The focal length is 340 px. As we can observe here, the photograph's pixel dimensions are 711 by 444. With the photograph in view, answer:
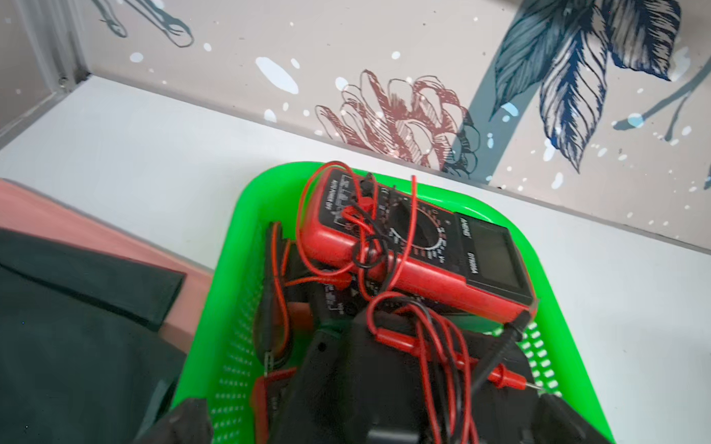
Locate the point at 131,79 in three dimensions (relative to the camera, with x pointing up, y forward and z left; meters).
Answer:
(0.190, 0.502, 0.318)

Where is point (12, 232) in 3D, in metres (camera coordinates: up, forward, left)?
(-0.008, 0.296, 0.281)

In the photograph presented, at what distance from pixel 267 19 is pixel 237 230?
1.046 ft

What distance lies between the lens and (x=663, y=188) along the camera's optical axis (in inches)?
22.50

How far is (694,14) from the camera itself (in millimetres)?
403

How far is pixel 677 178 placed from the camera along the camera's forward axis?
55.9cm

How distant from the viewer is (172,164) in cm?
39.8

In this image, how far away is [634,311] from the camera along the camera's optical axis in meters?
0.441

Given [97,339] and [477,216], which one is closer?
[97,339]

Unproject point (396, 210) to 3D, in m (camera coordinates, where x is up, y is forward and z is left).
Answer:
(0.009, 0.276, -0.034)

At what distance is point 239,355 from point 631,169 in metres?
0.651

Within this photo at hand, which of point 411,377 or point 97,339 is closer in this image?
point 411,377

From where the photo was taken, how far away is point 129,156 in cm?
39.1

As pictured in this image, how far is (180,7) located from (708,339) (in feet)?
2.651

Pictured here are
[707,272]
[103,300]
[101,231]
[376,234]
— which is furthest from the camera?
[707,272]

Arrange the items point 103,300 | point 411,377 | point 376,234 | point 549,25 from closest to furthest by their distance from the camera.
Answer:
point 411,377
point 376,234
point 103,300
point 549,25

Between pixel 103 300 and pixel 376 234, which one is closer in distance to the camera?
pixel 376 234

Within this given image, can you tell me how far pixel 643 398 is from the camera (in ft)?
1.185

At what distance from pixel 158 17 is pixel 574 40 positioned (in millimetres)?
542

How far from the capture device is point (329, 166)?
28.5 centimetres

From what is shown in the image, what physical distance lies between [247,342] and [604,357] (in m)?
0.393

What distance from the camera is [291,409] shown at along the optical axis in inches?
7.71

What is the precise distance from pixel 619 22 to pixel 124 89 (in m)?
0.641
